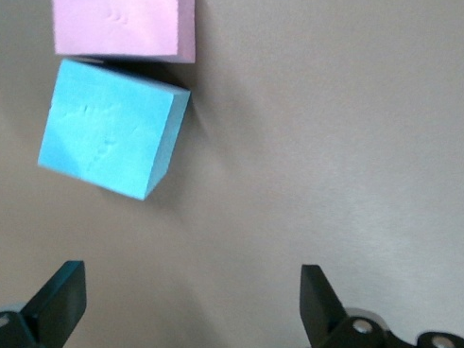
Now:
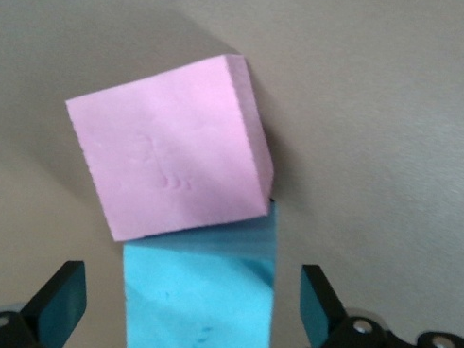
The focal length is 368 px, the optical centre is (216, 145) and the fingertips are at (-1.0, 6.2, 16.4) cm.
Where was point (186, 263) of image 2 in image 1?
[108, 85]
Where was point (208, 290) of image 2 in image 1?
[120, 110]
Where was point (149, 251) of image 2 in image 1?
[82, 68]
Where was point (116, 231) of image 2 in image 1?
[59, 45]
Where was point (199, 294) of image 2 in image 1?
[113, 112]
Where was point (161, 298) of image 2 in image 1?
[81, 110]
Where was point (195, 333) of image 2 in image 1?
[100, 145]
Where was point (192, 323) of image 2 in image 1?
[101, 137]
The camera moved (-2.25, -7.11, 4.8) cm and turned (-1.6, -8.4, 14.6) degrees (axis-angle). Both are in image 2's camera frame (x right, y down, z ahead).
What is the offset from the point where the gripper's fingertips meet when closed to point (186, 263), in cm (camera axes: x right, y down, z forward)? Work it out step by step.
In image 1: (108, 85)
Lens distortion: small
Without the rotation = (108, 85) rotated by (1.6, 8.4, -14.6) degrees = (151, 98)
Disparity in y = 98 - 263 = -165 px
Pixels from centre = 98 - 145 = -47 px
Depth = (focal length * move down - pixels from centre * move ahead) / disparity = (368 * (-7.11) - (-47) * 4.8) / (-165) = (-2616.48 - (-225.6)) / (-165) = -2390.88 / (-165) = 14.5 cm
Right of the camera = (x - centre x) * depth / focal length = (186 - 216) * 14.5 / 368 = -1.2 cm
Down from the camera = (y - centre y) * depth / focal length = (263 - 145) * 14.5 / 368 = 4.6 cm
From the fingertips = (right, down, depth) - fingertips = (-1.2, 4.6, 14.5) - (-1.0, 6.2, 16.4) = (-0.2, -1.6, -1.9) cm
Between the fingers? maybe
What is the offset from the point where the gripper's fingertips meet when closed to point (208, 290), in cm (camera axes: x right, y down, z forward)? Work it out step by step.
In image 1: (120, 110)
Lens distortion: small
Without the rotation = (120, 110) rotated by (1.6, 8.4, -14.6) degrees = (168, 119)
Disparity in y = 119 - 290 = -171 px
Pixels from centre = 119 - 145 = -26 px
Depth = (focal length * move down - pixels from centre * move ahead) / disparity = (368 * (-7.11) - (-26) * 4.8) / (-171) = (-2616.48 - (-124.8)) / (-171) = -2491.68 / (-171) = 14.6 cm
Right of the camera = (x - centre x) * depth / focal length = (208 - 216) * 14.6 / 368 = -0.3 cm
Down from the camera = (y - centre y) * depth / focal length = (290 - 145) * 14.6 / 368 = 5.8 cm
From the fingertips = (right, down, depth) - fingertips = (-0.3, 5.8, 14.6) - (-1.0, 6.2, 16.4) = (0.7, -0.4, -1.8) cm
Between the fingers? yes
